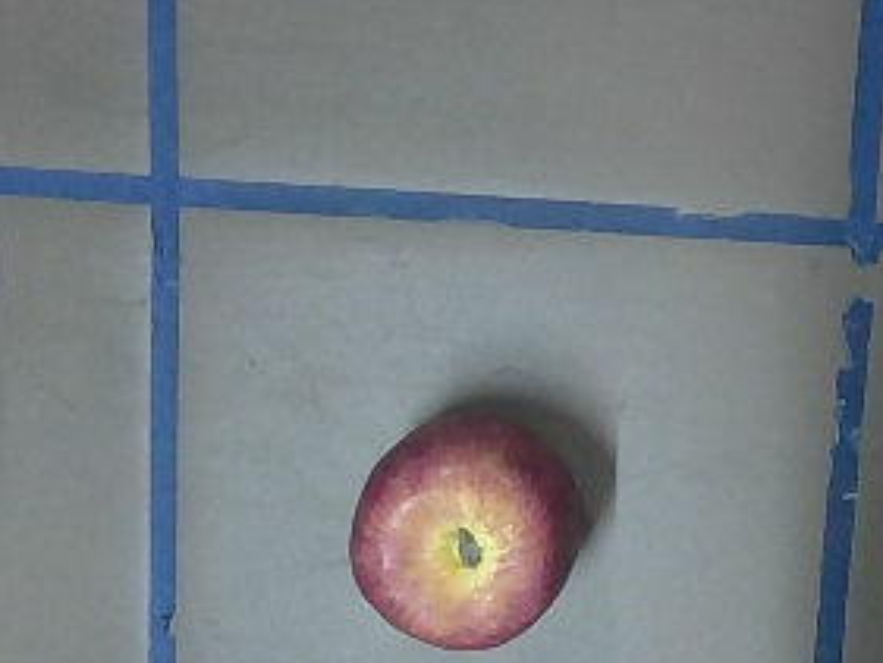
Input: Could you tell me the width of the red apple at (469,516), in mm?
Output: My estimate is 70 mm.
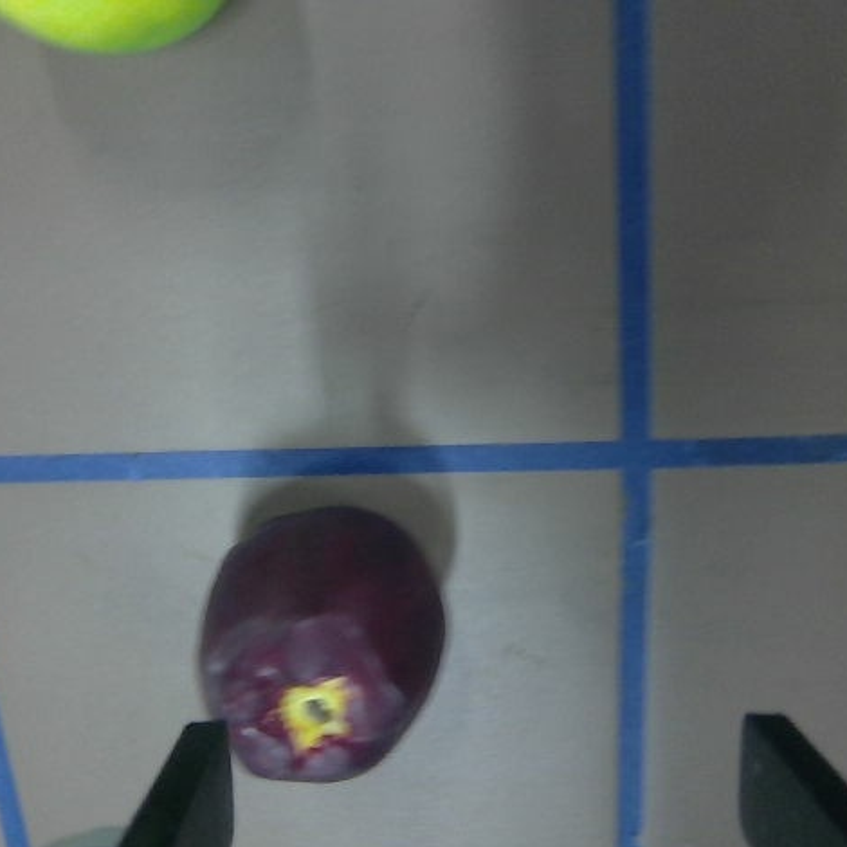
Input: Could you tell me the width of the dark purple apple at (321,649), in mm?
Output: My estimate is 71 mm.
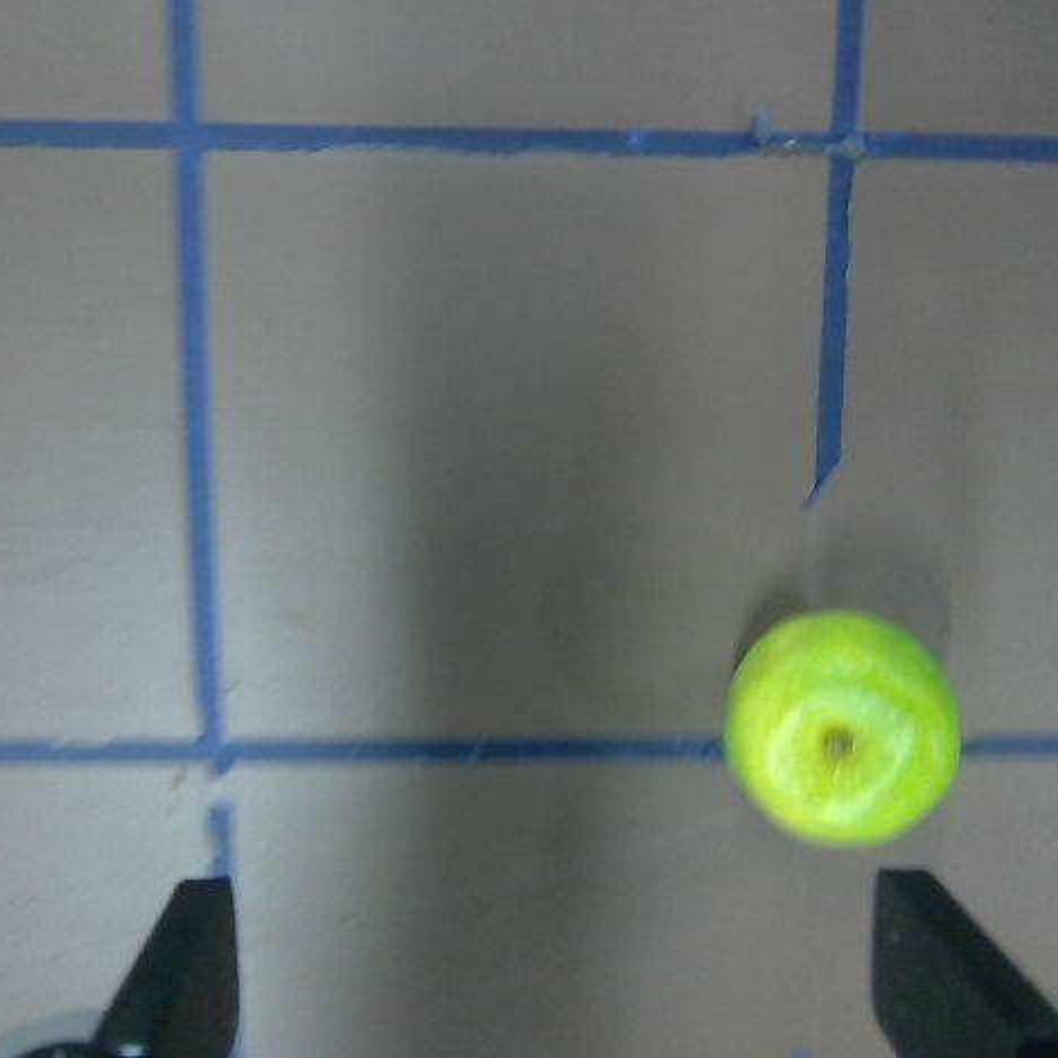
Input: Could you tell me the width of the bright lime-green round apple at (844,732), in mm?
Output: My estimate is 82 mm.
